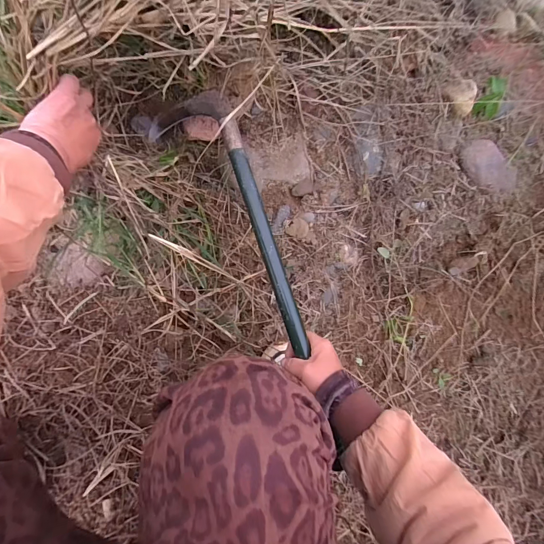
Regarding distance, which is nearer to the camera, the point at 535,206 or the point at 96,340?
the point at 96,340

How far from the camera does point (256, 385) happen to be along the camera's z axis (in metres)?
0.24

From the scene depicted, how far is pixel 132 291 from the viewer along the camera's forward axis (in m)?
0.57

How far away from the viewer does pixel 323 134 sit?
579 mm

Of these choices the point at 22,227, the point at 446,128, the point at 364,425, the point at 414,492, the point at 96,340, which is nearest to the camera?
the point at 22,227

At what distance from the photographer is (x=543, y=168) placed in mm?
666

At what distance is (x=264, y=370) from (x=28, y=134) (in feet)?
0.97

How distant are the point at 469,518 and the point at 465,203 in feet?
1.74

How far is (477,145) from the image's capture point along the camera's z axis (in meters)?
0.62

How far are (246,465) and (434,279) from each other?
0.53 meters

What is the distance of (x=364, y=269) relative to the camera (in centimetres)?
62.1

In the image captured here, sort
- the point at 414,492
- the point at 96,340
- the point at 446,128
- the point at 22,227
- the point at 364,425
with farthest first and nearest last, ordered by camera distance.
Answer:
the point at 446,128, the point at 96,340, the point at 364,425, the point at 414,492, the point at 22,227

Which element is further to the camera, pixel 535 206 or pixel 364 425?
pixel 535 206

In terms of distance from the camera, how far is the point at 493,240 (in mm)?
657

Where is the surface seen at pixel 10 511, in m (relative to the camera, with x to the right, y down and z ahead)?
(-0.200, 0.182, 0.259)

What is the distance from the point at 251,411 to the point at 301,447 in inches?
1.80

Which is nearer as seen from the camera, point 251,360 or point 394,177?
point 251,360

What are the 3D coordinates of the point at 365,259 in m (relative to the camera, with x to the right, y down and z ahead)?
(0.174, -0.024, 0.614)

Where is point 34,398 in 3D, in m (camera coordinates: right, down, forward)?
(-0.375, 0.200, 0.532)

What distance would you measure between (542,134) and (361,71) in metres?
0.42

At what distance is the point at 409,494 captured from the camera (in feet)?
1.07

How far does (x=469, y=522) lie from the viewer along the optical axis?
0.980 feet

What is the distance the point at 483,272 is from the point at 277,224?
433mm
